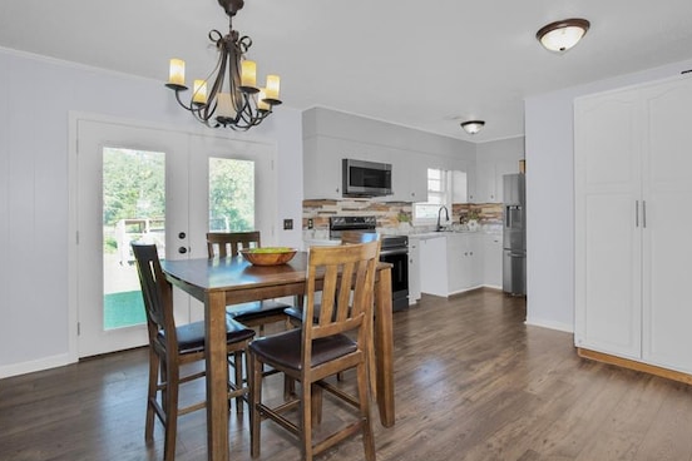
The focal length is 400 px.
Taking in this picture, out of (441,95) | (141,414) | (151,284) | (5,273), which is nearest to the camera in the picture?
(151,284)

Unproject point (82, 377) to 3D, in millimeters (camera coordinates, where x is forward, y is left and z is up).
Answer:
(2968, 1913, -1066)

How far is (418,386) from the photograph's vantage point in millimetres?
2703

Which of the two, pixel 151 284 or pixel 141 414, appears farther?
pixel 141 414

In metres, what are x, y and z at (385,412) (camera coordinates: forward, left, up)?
(2.21, -0.22, -1.00)

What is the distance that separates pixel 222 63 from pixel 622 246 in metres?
3.06

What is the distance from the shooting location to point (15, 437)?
7.18ft

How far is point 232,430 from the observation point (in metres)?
2.22

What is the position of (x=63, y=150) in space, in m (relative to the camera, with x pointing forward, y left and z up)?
(3.16, 2.22, 0.63)

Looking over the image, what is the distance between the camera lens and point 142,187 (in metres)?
3.53

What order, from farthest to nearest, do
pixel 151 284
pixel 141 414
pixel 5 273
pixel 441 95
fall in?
pixel 441 95
pixel 5 273
pixel 141 414
pixel 151 284

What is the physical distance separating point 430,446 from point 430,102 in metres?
3.41

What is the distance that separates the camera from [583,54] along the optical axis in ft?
9.84

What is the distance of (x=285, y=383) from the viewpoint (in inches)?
98.6

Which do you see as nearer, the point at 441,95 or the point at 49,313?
the point at 49,313

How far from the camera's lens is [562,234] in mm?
3865

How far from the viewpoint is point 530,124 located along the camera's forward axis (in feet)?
13.3

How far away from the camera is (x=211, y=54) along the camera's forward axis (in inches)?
120

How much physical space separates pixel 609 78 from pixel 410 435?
349cm

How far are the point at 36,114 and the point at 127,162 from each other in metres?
0.68

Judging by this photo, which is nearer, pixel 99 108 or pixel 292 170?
pixel 99 108

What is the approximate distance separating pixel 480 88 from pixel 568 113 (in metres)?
0.89

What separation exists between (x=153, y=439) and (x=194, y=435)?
0.20 m
